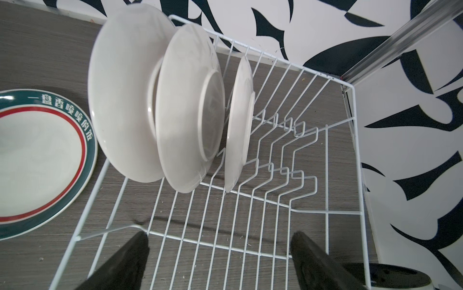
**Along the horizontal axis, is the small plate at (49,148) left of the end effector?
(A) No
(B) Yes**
(B) Yes

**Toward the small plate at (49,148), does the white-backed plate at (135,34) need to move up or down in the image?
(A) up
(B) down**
(B) down

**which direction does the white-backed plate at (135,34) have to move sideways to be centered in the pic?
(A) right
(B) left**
(A) right

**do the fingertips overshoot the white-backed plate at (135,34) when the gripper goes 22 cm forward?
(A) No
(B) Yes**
(B) Yes

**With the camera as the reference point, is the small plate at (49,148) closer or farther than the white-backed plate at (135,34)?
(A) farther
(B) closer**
(A) farther

